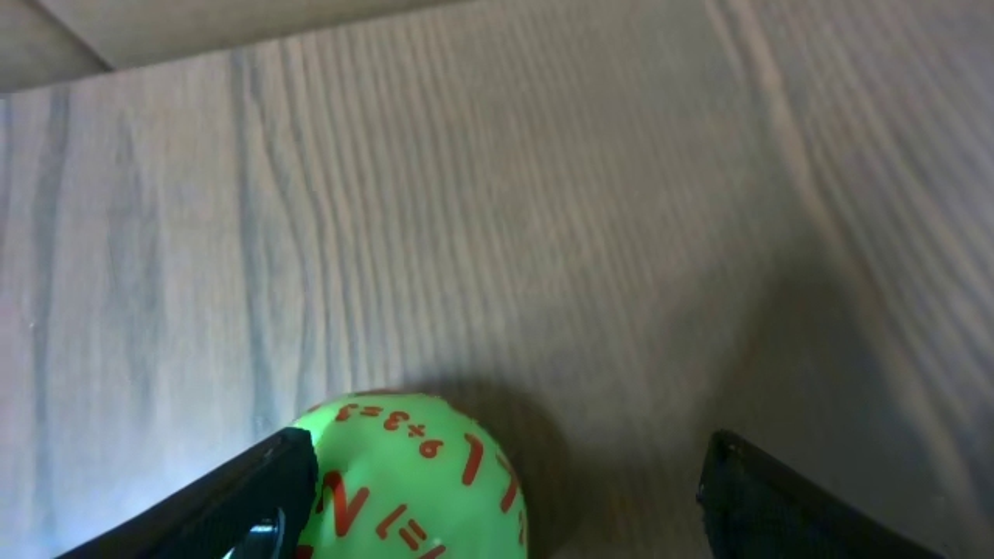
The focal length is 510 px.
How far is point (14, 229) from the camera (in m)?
0.176
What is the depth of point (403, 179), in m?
0.180
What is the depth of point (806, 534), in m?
0.062
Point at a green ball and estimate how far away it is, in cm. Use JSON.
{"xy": [420, 491], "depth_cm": 9.4}
